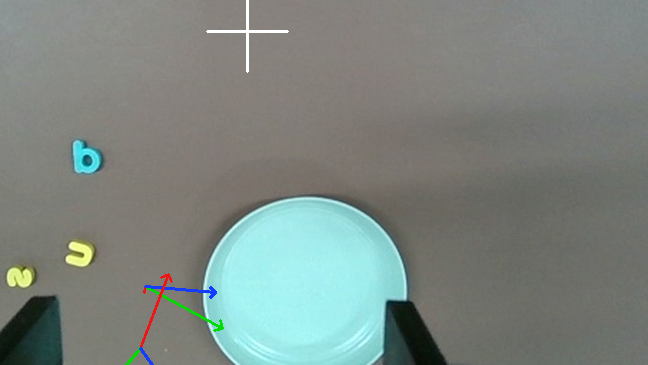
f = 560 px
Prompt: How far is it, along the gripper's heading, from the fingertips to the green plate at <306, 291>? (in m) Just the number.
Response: 0.379

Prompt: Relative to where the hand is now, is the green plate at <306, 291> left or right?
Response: right

